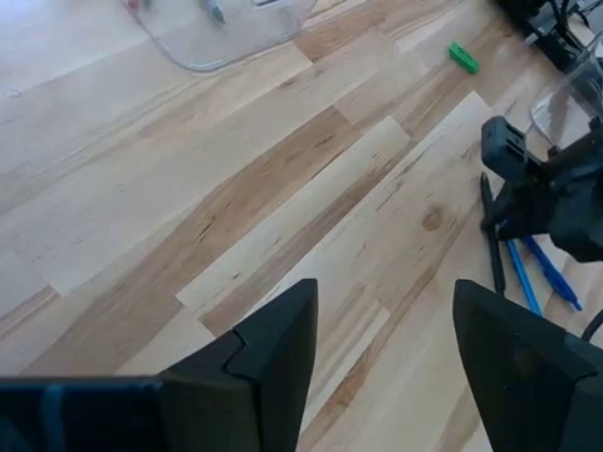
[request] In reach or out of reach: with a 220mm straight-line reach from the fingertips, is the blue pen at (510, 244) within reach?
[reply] No.
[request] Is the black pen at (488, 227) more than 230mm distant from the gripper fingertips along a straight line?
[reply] Yes.
